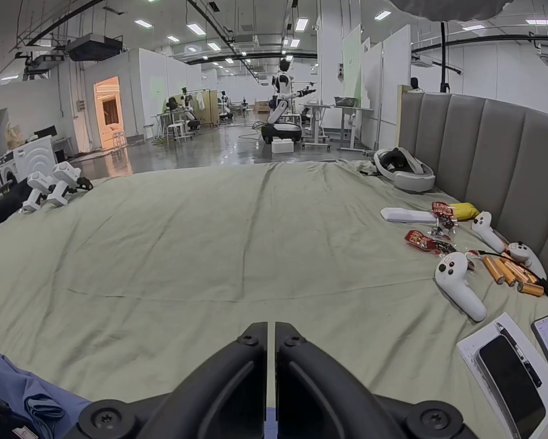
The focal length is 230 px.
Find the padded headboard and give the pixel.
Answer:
[513,171]

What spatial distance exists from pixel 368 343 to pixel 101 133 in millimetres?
7965

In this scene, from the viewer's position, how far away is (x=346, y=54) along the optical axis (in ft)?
11.49

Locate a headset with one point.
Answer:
(407, 171)

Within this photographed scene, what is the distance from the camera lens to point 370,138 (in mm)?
3513

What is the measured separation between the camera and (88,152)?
535.3 centimetres

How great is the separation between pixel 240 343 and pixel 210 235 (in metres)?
0.41

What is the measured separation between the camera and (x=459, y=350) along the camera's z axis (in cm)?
21.1

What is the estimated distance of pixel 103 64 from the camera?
472.6 cm

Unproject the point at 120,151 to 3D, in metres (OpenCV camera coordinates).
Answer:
(-3.978, -1.807, 5.012)

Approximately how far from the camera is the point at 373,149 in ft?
11.14

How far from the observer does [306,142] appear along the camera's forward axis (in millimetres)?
3968

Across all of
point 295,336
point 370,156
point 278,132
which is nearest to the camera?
point 295,336

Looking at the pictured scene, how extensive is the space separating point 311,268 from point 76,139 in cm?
784.2

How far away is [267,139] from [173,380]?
13.523 feet

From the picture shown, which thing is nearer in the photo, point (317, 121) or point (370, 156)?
point (370, 156)

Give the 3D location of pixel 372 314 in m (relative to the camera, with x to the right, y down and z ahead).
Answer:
(0.139, 0.132, 0.290)

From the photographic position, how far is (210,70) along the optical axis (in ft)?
19.77

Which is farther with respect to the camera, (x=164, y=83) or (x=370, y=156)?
(x=164, y=83)
